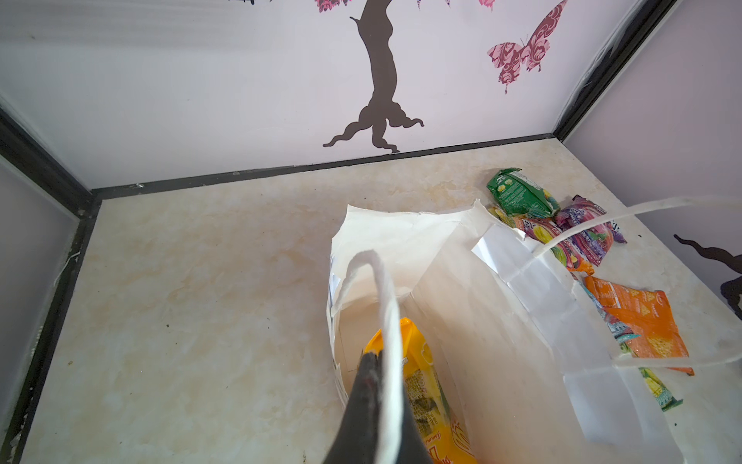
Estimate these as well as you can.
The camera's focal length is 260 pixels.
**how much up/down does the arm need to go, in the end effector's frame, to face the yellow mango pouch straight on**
0.209 m down.

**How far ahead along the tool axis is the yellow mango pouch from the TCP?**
0.084 m.

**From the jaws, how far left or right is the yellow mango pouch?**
0.070 m right.

